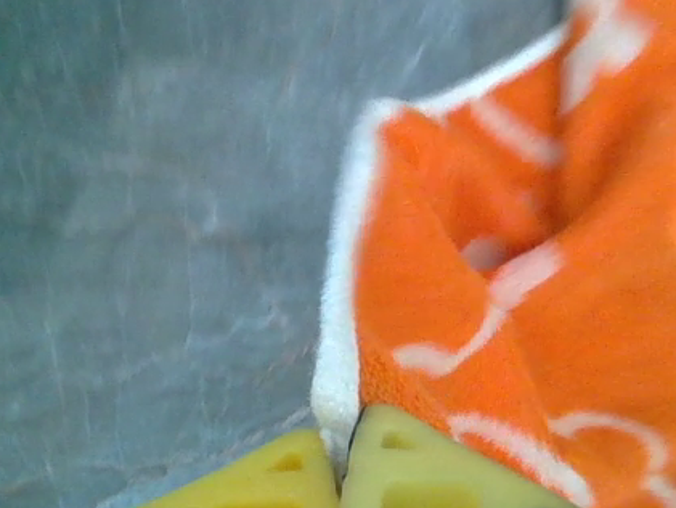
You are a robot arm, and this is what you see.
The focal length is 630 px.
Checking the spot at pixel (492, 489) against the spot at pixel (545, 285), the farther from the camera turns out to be the spot at pixel (545, 285).
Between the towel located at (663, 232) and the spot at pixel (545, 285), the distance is 1.7 inches.
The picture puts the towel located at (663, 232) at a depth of 8.2 inches.
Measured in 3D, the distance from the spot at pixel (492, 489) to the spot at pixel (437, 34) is 7.1 inches.
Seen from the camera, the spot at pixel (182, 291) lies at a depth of 8.2 inches.
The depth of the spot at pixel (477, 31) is 8.6 inches.
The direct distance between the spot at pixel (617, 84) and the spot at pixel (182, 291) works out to 6.4 inches.
